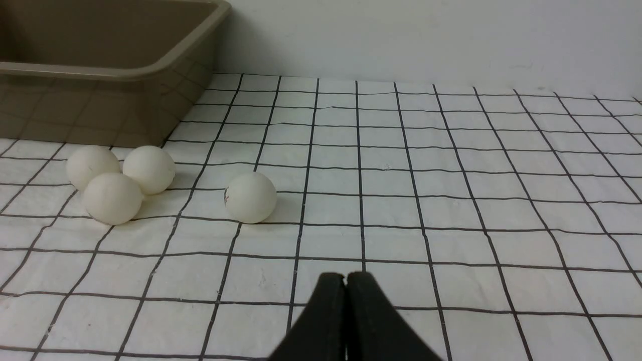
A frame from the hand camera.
width of the marked ball - 4.0 centimetres
3D dist the marked ball at pixel x=250, y=197 to the box at pixel x=111, y=70 - 15.7 centimetres
